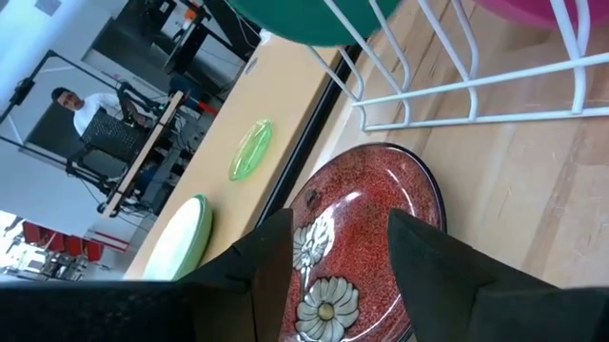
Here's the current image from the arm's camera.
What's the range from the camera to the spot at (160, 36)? 2890 mm
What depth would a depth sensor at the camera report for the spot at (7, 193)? 3978 mm
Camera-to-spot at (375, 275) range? 261 mm
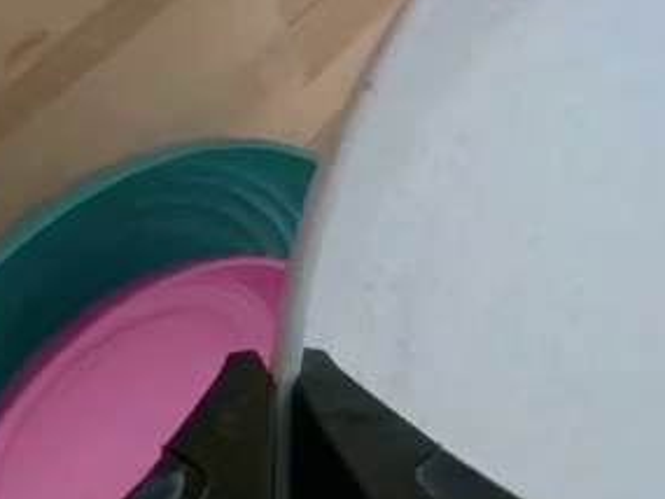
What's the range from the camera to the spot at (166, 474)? 67 mm
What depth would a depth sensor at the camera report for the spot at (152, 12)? 261 mm
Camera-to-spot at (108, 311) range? 242 mm
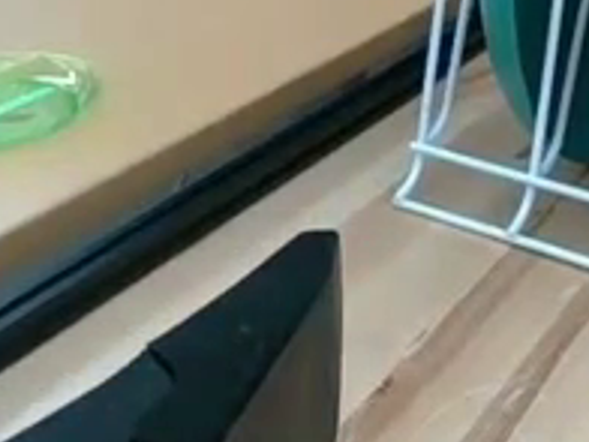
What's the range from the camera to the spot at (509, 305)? 474 mm
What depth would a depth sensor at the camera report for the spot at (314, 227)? 542 mm
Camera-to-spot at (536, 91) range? 522 mm
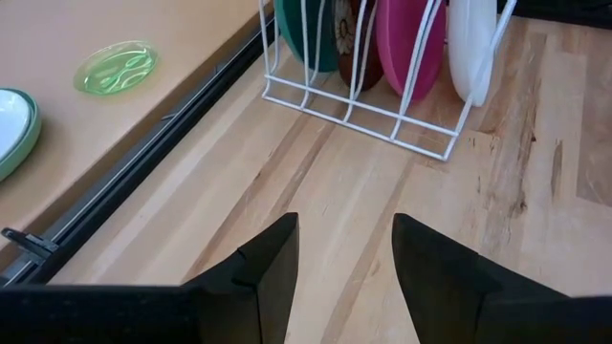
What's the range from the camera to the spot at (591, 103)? 438 mm
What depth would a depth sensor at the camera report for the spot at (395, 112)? 451 mm
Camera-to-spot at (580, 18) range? 537 mm
